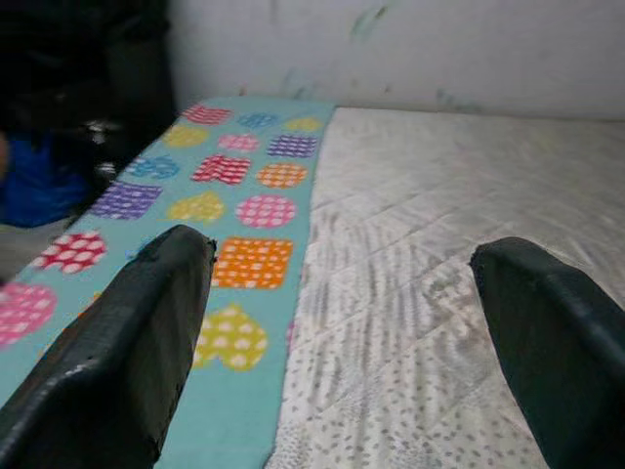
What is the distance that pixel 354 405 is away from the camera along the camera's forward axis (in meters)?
0.50

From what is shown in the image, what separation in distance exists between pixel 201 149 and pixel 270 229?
0.42 m

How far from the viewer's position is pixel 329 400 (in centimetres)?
50.2

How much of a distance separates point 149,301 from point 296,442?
1.495ft

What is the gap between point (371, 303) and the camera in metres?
0.64

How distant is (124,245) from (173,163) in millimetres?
334

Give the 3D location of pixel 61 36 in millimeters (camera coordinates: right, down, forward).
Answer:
(-659, -510, 1039)

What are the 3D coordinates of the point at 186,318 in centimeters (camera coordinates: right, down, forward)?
(-2.7, 1.8, 8.3)

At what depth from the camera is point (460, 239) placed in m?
0.78

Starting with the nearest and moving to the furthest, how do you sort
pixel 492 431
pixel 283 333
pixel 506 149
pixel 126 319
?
pixel 126 319 → pixel 492 431 → pixel 283 333 → pixel 506 149

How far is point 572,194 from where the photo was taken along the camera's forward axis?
0.94m

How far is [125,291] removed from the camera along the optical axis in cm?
6.7

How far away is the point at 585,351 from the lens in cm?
6.3

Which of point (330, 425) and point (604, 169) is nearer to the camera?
point (330, 425)

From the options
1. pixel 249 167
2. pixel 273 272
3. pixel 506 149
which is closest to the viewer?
pixel 273 272

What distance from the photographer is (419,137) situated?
120.9 cm

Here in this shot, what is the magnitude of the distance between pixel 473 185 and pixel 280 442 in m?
0.75

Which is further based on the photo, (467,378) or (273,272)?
(273,272)

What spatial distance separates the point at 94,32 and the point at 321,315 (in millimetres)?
960

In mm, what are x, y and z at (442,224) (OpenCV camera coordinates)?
(271, -14, 828)

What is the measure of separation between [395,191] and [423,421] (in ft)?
1.85

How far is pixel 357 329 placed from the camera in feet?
1.96
